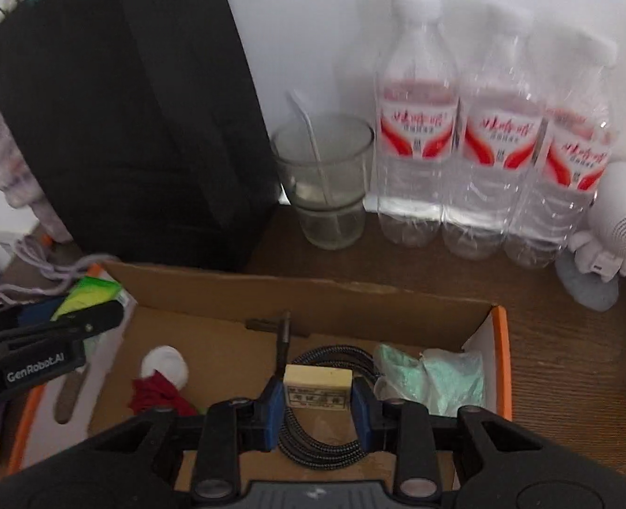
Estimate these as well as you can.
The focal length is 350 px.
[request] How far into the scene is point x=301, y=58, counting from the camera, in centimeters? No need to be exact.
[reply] 26 centimeters or so.
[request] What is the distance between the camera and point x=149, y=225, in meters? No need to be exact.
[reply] Around 0.31 meters.
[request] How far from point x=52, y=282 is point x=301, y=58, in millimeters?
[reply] About 400 millimeters apart.
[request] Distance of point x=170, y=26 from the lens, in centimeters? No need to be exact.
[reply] Around 18 centimeters.
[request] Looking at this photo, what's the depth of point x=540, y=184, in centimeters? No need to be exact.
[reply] It's roughly 22 centimeters from the lens.
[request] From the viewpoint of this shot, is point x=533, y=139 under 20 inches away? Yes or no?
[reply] Yes
